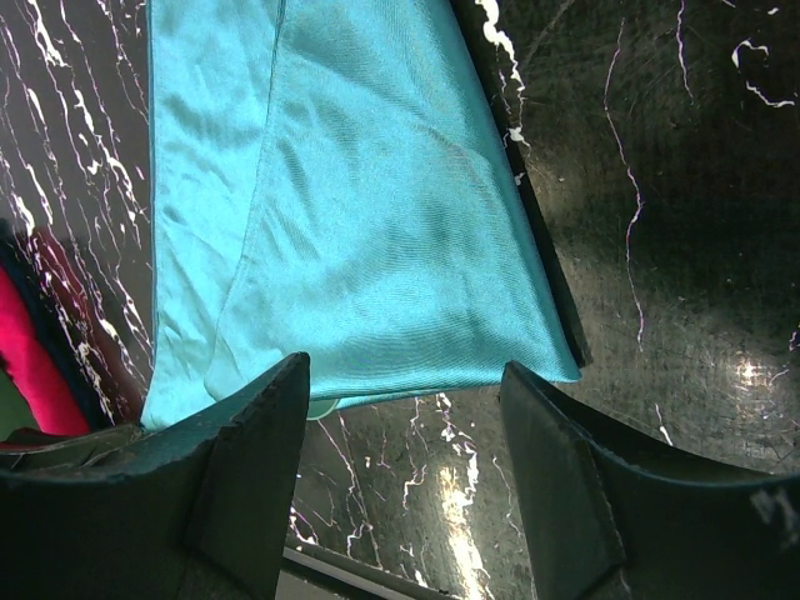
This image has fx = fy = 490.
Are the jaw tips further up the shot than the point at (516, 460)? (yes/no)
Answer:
Yes.
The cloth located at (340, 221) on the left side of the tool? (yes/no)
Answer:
yes
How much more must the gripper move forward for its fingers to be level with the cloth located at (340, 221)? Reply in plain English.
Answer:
Looking down the gripper's axis, the fingertips are behind the cloth located at (340, 221) by 10.4 centimeters.
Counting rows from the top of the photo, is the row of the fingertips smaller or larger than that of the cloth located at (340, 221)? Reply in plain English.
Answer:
The row number is larger for the fingertips.
